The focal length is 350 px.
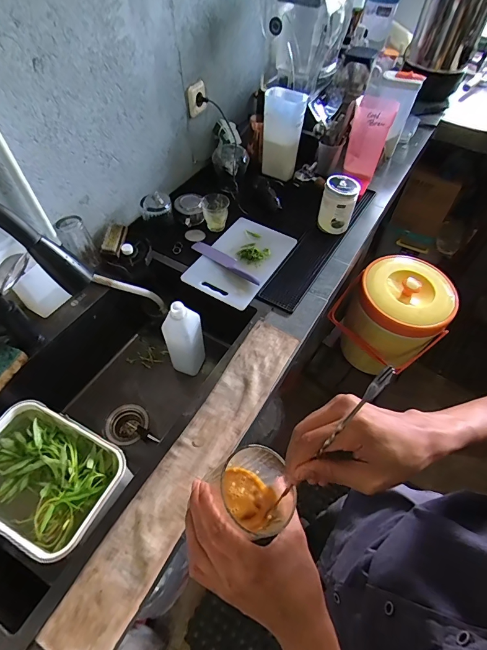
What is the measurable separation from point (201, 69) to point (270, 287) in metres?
0.665

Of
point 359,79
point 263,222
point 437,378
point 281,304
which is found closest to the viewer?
point 281,304

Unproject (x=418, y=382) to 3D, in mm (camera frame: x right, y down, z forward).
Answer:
(871, 288, 1733)

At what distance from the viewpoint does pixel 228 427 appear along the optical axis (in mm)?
659

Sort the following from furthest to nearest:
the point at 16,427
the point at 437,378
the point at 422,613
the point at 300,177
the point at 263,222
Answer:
the point at 437,378 → the point at 300,177 → the point at 263,222 → the point at 16,427 → the point at 422,613

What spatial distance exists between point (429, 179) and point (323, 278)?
46.86 inches

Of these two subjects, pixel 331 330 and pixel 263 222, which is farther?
pixel 331 330

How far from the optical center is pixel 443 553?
0.346 m

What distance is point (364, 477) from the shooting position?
30.5 centimetres

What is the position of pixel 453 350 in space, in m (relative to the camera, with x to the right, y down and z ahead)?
(1.229, 0.147, 2.042)

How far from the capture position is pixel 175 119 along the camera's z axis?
3.171 ft

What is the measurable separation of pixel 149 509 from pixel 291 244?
72.2cm

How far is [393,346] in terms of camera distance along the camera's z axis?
3.642 feet

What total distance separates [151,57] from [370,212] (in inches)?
28.43

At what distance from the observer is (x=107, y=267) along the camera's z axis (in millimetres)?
871

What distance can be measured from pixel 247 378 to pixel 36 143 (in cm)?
63.0

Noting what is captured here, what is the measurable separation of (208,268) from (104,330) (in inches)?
12.61

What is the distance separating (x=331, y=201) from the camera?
3.032ft

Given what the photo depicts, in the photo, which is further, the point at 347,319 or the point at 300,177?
the point at 347,319

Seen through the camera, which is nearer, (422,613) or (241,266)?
(422,613)

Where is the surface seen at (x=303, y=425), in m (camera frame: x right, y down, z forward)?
(0.057, 0.097, 0.334)

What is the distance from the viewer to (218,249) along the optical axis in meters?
0.941

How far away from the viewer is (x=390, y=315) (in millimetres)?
1045
